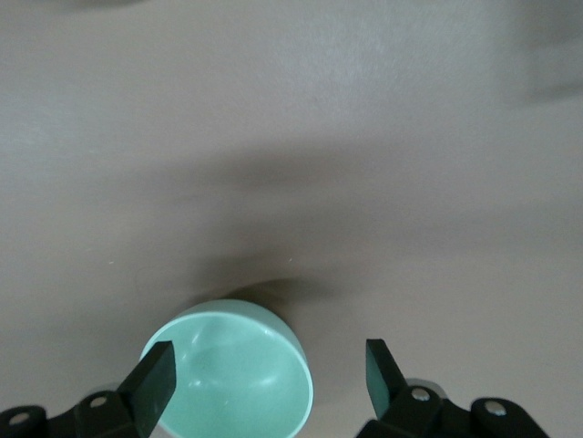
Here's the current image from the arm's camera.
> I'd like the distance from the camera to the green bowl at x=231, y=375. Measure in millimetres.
317
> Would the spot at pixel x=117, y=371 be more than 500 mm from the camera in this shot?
No.
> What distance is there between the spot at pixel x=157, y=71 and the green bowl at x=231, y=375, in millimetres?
258
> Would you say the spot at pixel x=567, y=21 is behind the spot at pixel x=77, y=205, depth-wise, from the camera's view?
No.
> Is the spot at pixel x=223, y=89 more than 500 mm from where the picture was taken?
No.
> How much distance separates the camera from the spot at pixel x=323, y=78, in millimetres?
243
